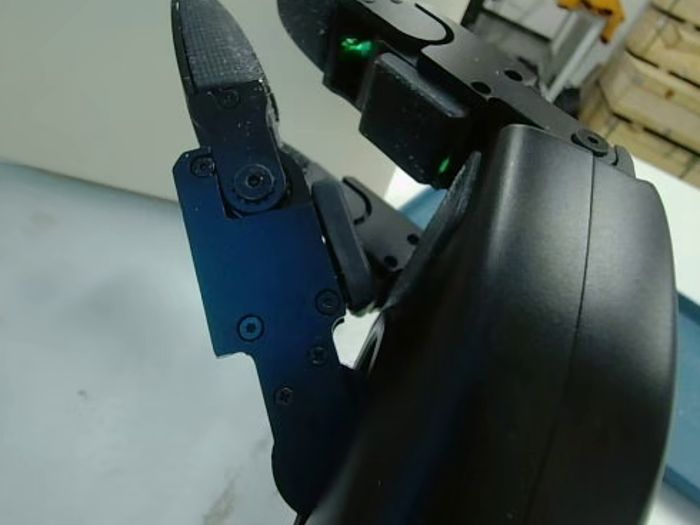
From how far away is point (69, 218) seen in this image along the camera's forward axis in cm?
21.4

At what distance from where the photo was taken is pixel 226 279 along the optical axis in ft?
0.246

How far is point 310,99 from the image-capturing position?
205 millimetres

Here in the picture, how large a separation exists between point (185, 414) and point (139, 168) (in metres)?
0.133

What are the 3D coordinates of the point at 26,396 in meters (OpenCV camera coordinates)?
(-0.118, 0.049, 0.165)

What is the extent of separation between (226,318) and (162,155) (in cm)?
18.3

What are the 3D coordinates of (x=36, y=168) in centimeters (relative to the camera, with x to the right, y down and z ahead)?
(-16.8, -5.1, 23.2)

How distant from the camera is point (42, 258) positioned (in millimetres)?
199

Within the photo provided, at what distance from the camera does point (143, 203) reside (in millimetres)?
231

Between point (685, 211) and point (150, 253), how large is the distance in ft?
1.554

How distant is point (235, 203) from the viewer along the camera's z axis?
2.95 inches

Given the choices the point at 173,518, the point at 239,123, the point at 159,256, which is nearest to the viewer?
the point at 239,123

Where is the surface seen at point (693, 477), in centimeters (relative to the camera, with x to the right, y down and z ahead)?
(18.2, 11.3, 22.6)

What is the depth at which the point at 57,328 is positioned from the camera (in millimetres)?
183

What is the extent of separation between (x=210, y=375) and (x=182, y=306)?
0.117ft

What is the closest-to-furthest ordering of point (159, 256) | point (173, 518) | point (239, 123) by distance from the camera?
1. point (239, 123)
2. point (173, 518)
3. point (159, 256)

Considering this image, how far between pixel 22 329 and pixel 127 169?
95 millimetres

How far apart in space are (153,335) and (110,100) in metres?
0.115

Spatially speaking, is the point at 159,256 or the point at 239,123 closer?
the point at 239,123

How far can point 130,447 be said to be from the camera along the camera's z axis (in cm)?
16.3

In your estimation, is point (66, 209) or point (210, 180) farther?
point (66, 209)

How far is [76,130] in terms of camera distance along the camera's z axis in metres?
0.218

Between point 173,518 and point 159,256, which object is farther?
point 159,256
